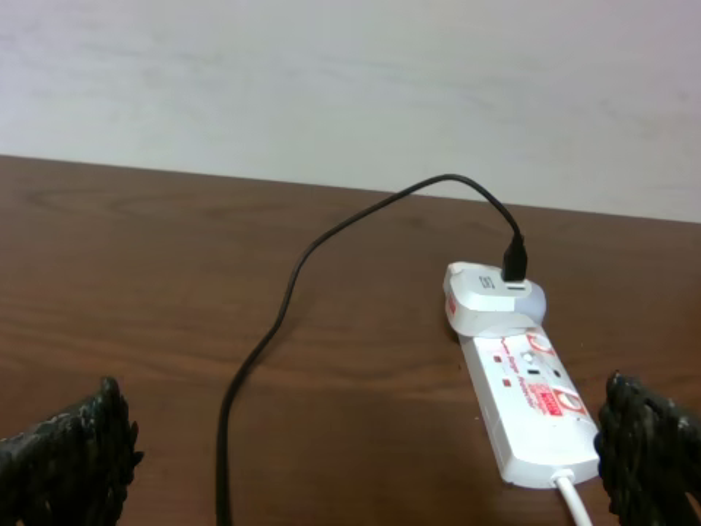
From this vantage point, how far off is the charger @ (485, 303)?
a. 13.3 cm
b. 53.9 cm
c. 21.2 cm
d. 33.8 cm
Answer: d.
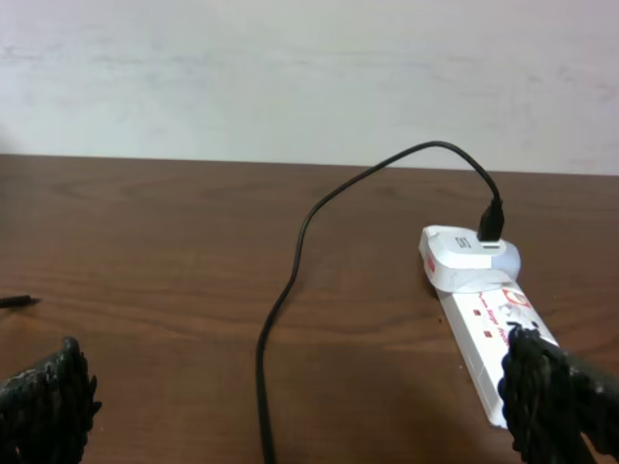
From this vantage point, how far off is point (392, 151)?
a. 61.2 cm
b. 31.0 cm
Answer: a.
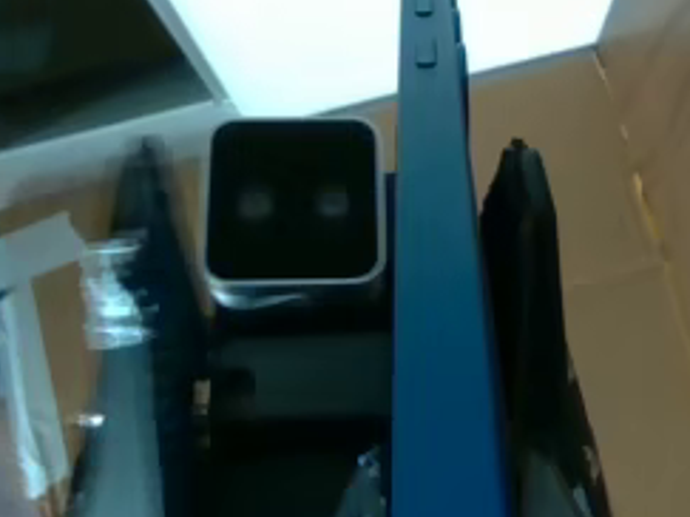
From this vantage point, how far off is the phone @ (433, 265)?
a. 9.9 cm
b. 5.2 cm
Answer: a.
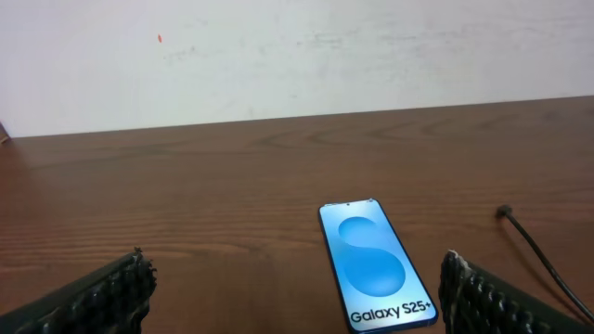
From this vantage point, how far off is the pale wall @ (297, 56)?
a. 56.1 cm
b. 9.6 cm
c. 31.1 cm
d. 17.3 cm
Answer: a.
